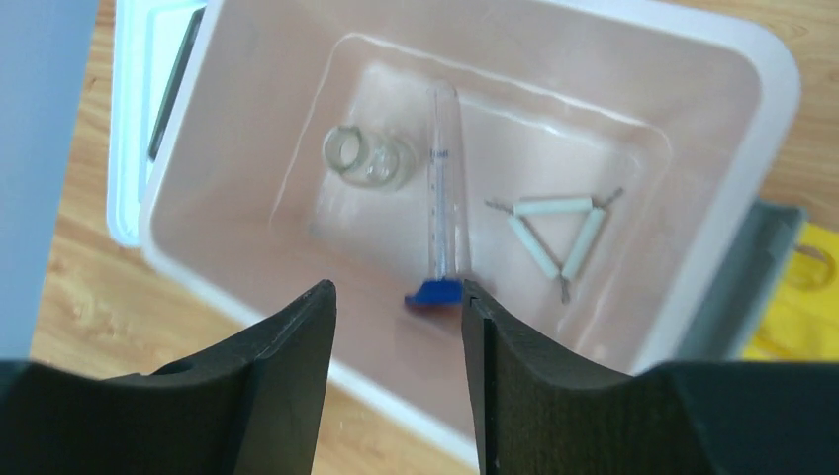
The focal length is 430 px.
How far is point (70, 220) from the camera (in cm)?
49.6
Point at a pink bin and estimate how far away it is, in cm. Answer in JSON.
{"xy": [773, 89], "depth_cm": 15.6}
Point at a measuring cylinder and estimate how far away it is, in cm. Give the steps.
Location: (442, 198)
Endpoints: (434, 304), (458, 102)
Span in the image = sqrt((458 - 434)**2 + (304 - 102)**2) = 203 px
Actual span ~ 16.3 cm
Depth = focal length * actual span / span in the image = 430 * 16.3 / 203 = 34.5 cm
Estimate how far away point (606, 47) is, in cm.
20.4
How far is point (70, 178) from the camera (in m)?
0.50
